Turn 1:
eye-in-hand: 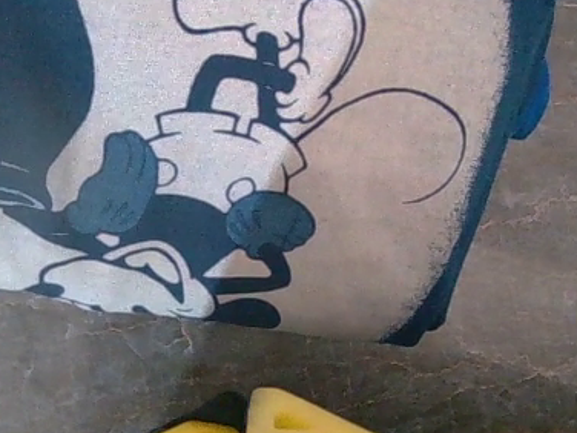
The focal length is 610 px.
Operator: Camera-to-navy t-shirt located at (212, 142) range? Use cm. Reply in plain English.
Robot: The navy t-shirt located at (212, 142) sits about 15.0cm away.
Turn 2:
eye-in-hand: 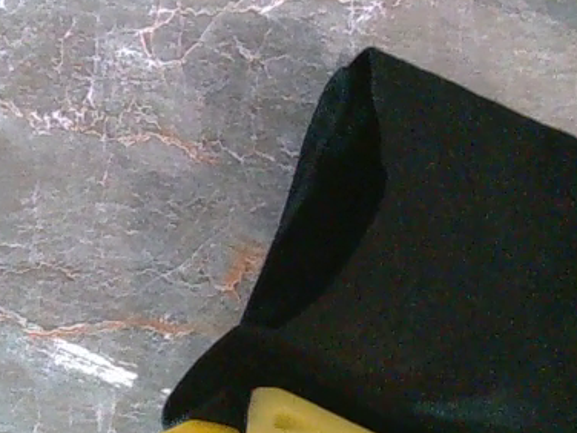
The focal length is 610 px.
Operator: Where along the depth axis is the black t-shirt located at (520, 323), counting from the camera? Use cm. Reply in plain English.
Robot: Roughly 14.4cm.
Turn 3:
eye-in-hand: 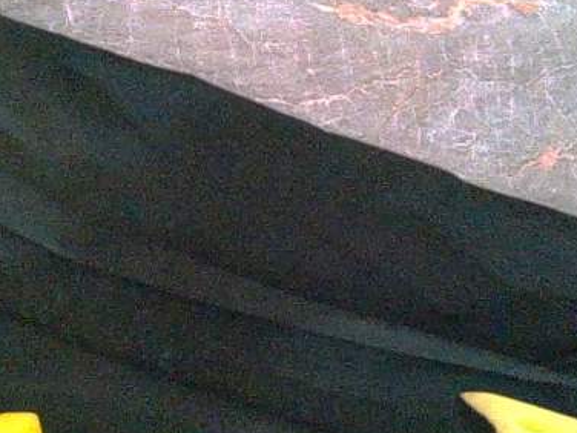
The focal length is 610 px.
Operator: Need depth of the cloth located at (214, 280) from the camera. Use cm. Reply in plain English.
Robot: Around 28.1cm.
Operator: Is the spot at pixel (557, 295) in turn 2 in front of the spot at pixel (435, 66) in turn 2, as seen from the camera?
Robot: No.
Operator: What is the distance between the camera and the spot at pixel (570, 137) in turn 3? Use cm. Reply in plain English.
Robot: The camera is 41.3cm from the spot at pixel (570, 137) in turn 3.
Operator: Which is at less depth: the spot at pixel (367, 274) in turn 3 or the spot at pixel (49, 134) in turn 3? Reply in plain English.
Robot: Should be the spot at pixel (49, 134) in turn 3.
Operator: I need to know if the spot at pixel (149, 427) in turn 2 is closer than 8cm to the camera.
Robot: No.
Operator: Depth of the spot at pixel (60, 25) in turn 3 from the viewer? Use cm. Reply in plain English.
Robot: The depth is 25.5cm.
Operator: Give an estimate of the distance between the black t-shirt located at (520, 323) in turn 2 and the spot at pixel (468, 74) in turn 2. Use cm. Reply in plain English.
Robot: Estimated: 5.9cm.
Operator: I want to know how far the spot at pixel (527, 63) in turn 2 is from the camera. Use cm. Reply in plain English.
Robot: That's 12.4cm.
